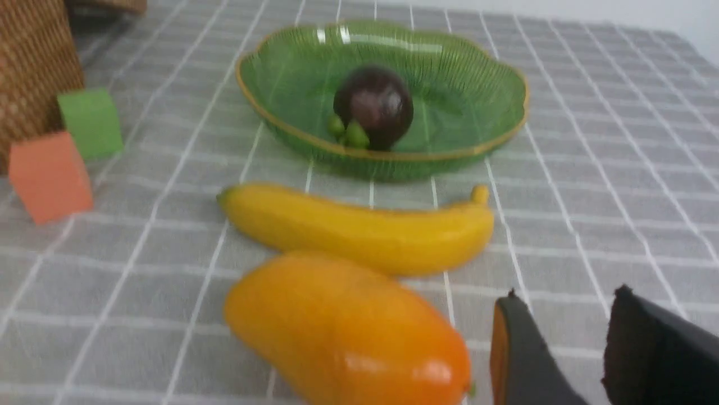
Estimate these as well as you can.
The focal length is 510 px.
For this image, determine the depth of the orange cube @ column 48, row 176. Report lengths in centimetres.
30.9
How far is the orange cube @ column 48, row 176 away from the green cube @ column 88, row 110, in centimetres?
7.4
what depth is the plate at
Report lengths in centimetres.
48.0
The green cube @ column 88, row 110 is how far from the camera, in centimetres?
36.3
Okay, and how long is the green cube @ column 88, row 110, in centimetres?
4.9
